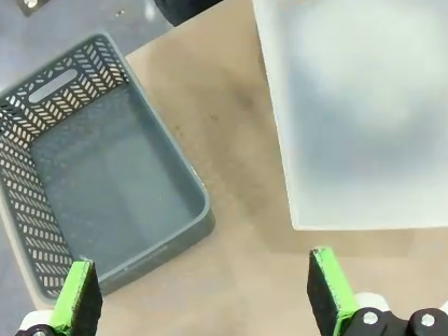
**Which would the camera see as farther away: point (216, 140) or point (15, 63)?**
point (15, 63)

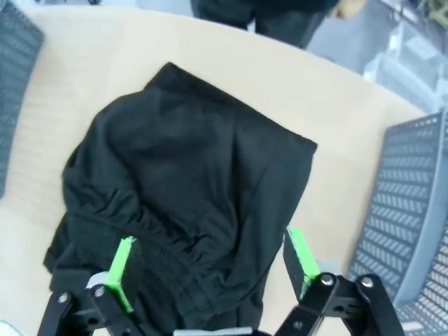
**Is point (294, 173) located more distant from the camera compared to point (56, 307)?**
yep

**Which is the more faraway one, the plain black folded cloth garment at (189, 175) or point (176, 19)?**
point (176, 19)

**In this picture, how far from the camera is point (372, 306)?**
approximately 2.9 inches

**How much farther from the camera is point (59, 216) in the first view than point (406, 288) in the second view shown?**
8.0 inches

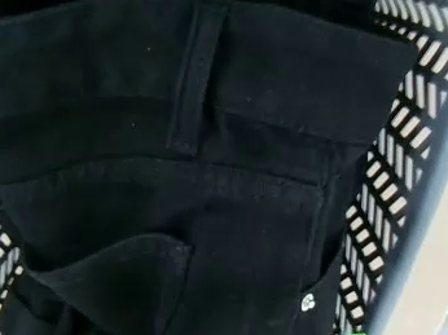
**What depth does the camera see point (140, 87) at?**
approximately 6.5 inches

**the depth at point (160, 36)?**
approximately 6.1 inches

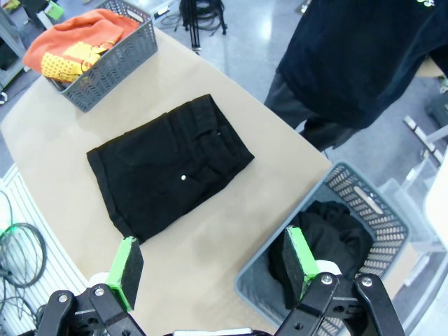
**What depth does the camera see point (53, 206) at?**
approximately 21.4 inches

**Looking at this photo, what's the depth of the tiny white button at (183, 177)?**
approximately 20.4 inches

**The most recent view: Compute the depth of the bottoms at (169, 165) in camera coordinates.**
approximately 20.8 inches

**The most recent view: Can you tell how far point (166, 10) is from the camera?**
approximately 66.9 inches

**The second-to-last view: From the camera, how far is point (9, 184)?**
approximately 6.8 inches

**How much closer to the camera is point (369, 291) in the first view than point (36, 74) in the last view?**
49.0 inches

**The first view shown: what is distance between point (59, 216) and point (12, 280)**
approximately 45.0 inches

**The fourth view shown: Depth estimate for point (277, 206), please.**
approximately 21.2 inches

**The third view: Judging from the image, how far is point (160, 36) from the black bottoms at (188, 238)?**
approximately 3.1 inches

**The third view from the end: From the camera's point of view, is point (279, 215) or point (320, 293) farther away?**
point (279, 215)

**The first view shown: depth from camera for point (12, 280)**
approximately 55.5 inches

